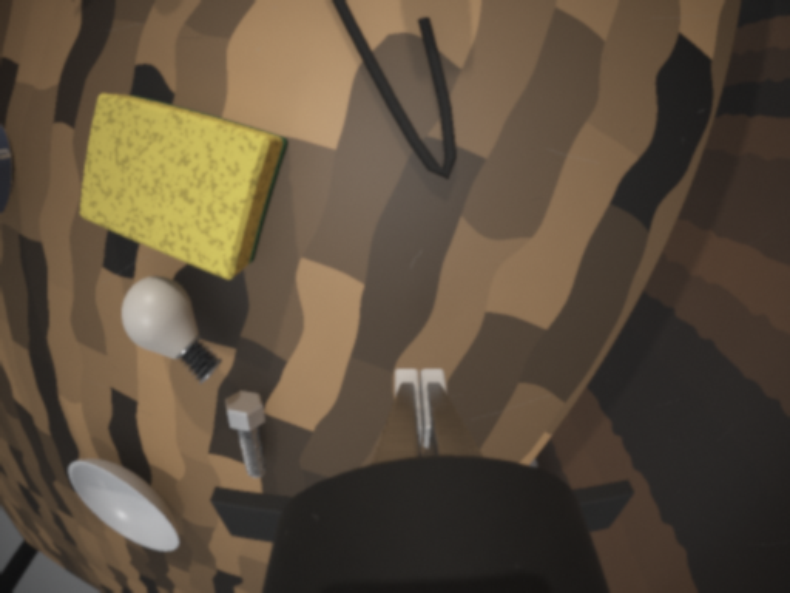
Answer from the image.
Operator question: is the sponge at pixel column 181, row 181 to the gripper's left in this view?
yep

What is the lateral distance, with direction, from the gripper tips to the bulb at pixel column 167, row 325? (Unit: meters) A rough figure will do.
0.11 m to the left or so.

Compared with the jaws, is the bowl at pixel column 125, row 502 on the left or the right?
Confirmed: left.

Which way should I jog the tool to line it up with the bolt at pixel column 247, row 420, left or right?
Left!

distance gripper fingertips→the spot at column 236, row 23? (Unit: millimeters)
My estimate: 168 mm.

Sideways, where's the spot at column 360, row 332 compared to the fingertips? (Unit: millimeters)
My estimate is 26 mm to the left.

